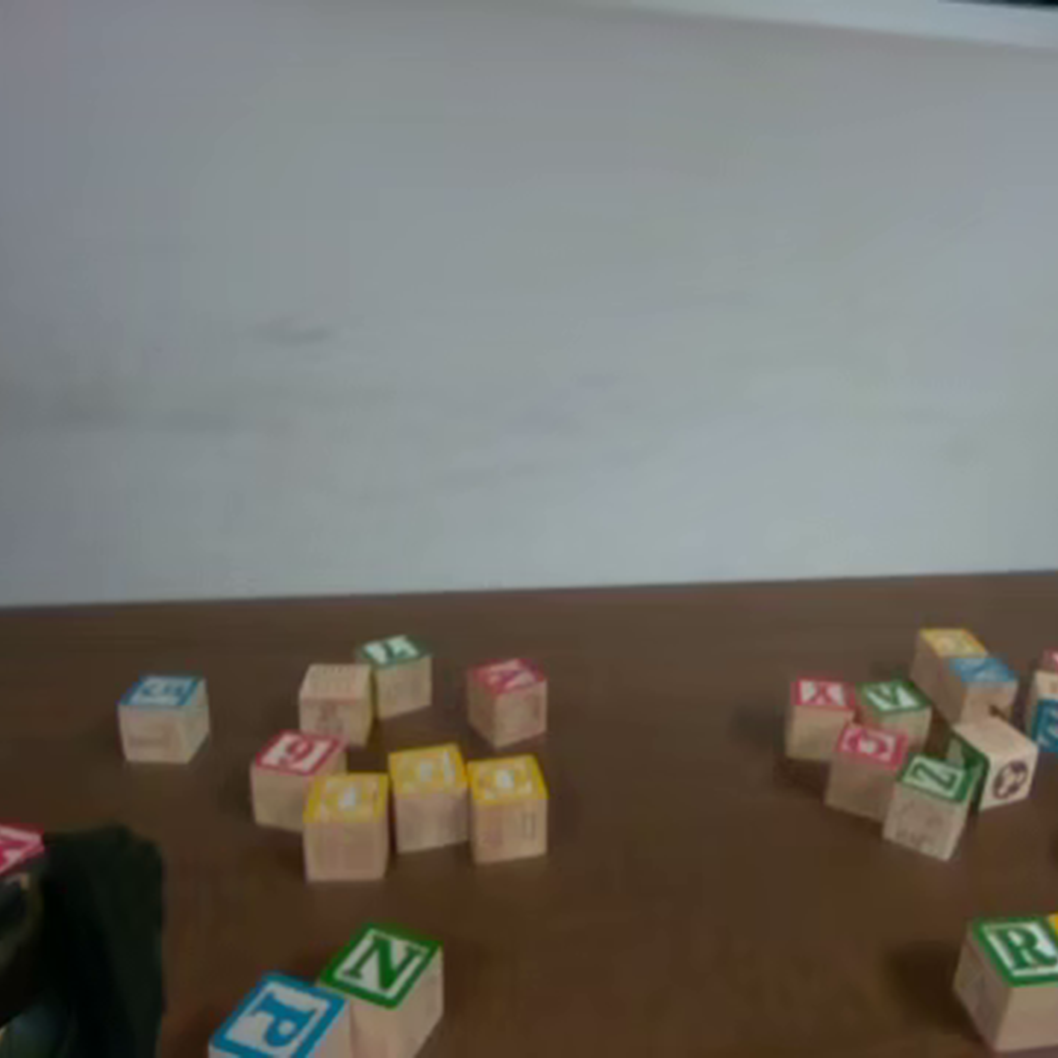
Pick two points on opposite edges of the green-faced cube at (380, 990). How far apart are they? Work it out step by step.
Physical size: about 3.6 cm
Endpoints: (333, 990), (442, 990)
Size in pixels = 442 - 333 = 109 px
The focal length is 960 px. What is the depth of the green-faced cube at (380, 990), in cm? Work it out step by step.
Depth = focal length * physical size / size in pixels = 960 * 3.6 / 109 = 31.7 cm
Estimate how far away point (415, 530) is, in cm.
62.4
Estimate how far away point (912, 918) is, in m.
0.39
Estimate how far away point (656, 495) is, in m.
0.65
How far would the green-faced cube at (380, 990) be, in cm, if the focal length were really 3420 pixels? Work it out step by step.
Depth = focal length * physical size / size in pixels = 3420 * 3.6 / 109 = 113.0 cm
